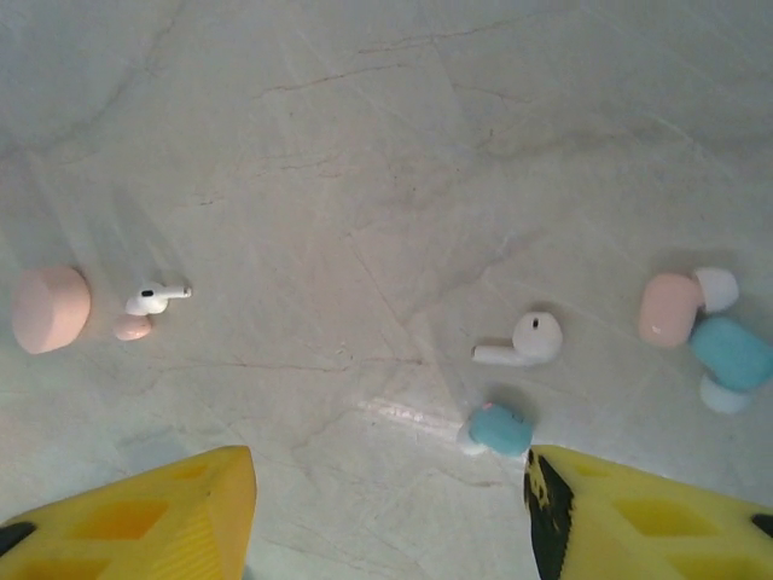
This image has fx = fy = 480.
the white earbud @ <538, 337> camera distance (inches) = 6.2
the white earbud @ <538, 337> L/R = right
